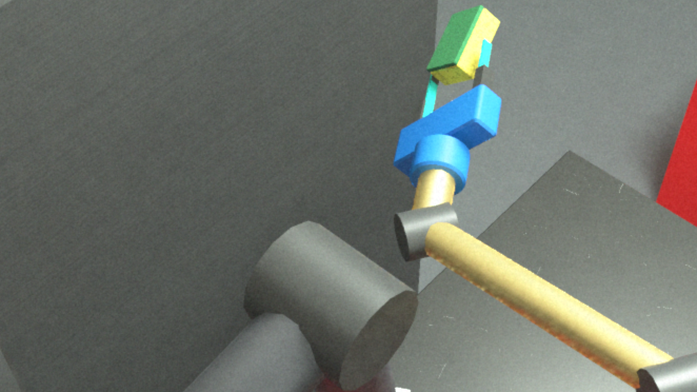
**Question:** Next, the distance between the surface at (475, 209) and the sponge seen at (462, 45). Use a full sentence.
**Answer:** Measured point to point, the surface at (475, 209) and the sponge seen at (462, 45) are 145 centimetres apart.

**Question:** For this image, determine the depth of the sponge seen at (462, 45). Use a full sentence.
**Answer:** The photo places the sponge seen at (462, 45) at a depth of 129 centimetres.

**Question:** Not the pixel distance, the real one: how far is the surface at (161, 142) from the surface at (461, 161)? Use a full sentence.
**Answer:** The 3D distance between the surface at (161, 142) and the surface at (461, 161) comes to 38 centimetres.

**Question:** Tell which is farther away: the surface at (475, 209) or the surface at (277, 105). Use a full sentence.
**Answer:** Between the surface at (475, 209) and the surface at (277, 105), the object deeper in the scene is the surface at (475, 209).

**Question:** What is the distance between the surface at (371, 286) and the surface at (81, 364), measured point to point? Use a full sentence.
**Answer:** The distance separating the surface at (371, 286) and the surface at (81, 364) is roughly 73 centimetres.

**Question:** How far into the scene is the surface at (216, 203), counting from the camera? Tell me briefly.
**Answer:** The surface at (216, 203) is at a depth of 149 centimetres.

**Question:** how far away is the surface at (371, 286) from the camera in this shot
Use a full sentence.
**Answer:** Measured from the camera, the surface at (371, 286) is 84 centimetres away.

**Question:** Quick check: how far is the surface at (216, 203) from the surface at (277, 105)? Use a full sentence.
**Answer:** The segment joining the surface at (216, 203) and the surface at (277, 105) has a length of 16 centimetres.

